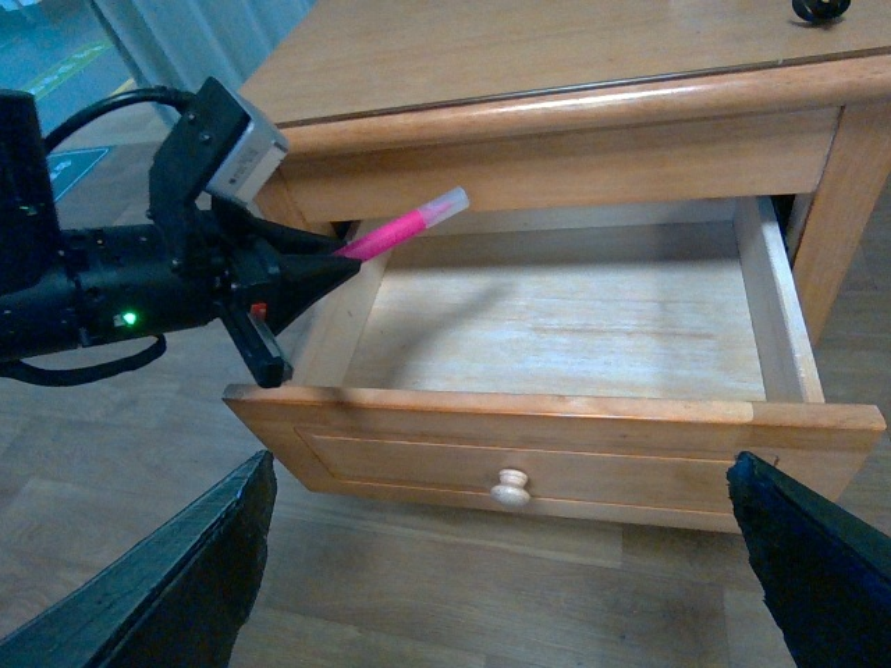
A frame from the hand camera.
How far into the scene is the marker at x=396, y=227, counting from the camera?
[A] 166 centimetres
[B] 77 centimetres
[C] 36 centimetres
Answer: C
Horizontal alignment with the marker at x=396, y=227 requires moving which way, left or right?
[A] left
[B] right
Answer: A
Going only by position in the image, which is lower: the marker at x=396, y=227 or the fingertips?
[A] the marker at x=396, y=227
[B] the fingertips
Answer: B
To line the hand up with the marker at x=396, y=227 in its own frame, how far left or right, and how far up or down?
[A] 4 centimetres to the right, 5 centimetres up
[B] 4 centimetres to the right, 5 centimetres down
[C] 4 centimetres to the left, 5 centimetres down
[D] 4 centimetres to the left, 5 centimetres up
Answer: C
